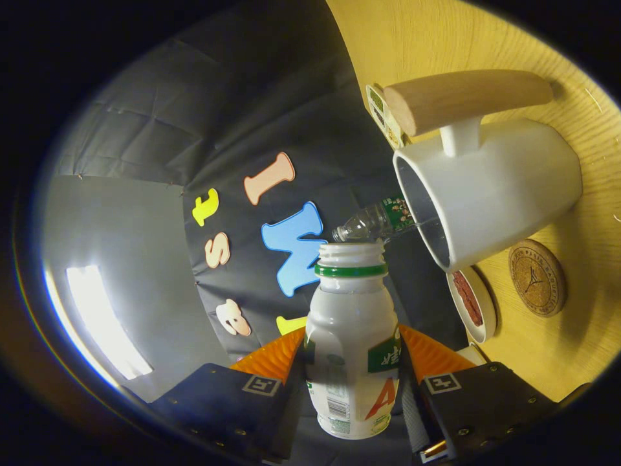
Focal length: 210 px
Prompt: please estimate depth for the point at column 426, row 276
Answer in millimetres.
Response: 620

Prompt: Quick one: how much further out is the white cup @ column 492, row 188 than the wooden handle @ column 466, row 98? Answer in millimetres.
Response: 20

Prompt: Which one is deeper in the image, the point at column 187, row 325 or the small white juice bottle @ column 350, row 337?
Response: point at column 187, row 325

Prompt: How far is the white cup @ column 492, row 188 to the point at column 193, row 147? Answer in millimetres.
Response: 1371

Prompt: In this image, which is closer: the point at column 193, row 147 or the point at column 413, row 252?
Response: point at column 413, row 252

